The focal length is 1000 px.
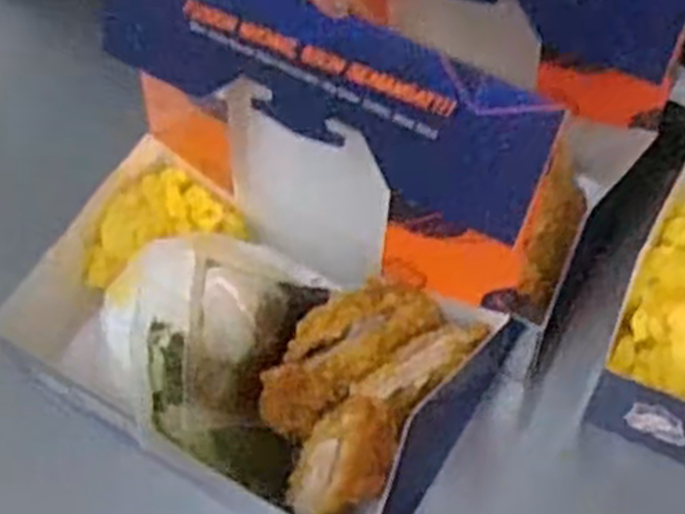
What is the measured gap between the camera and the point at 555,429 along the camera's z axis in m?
0.45

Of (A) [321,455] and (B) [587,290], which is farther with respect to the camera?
(B) [587,290]

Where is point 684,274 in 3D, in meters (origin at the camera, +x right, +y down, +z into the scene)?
(0.143, 0.007, 0.418)

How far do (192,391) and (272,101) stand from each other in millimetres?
109

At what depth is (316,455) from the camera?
1.200ft

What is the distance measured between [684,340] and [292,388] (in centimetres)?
15.8

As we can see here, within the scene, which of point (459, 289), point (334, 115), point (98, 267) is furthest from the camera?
point (98, 267)

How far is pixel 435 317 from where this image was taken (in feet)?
1.36

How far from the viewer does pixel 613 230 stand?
438mm

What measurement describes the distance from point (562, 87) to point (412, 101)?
0.382ft

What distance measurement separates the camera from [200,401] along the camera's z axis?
367 mm

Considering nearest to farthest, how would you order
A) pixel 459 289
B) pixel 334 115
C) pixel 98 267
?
pixel 334 115, pixel 459 289, pixel 98 267

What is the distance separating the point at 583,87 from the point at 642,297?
9.1 cm

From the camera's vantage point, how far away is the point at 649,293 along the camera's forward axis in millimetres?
419

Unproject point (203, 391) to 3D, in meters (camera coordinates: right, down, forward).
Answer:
(-0.051, 0.050, 0.369)

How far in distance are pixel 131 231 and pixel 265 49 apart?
0.13m

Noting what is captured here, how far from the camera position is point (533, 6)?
0.37 m

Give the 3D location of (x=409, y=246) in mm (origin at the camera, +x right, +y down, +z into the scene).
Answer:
(25, -4, 380)

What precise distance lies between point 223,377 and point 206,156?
10.5 centimetres

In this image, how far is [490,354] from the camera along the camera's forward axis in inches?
17.01

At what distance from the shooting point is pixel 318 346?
0.40 metres

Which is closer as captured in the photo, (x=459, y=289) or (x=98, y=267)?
(x=459, y=289)

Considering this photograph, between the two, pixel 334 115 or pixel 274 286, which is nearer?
pixel 334 115
